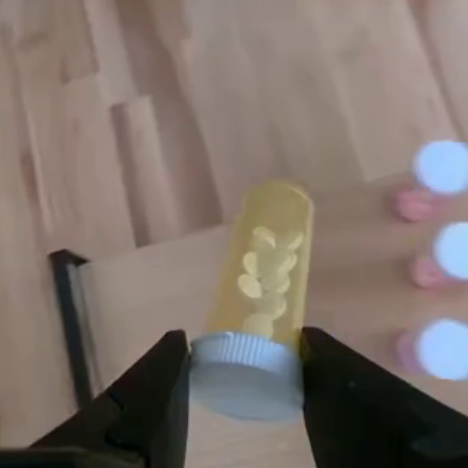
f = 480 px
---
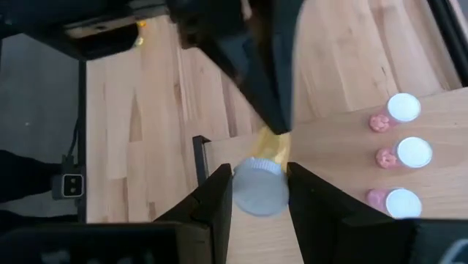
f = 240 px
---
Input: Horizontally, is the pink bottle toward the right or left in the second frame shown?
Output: right
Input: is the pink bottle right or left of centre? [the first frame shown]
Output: right
